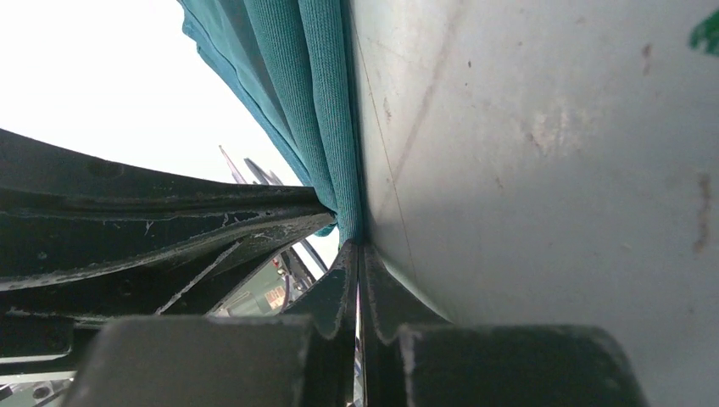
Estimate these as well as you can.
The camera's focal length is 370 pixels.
Q1. Exercise: find the lateral displacement from the fingertips to the fabric located at (270, 42).
1: 24 millimeters to the left
2: 24 millimeters to the right
A1. 1

Q2. if the hand moves 30 millimeters straight ahead, does it still fall short of the fabric located at (270, 42)
1: No
2: Yes
A2. 1

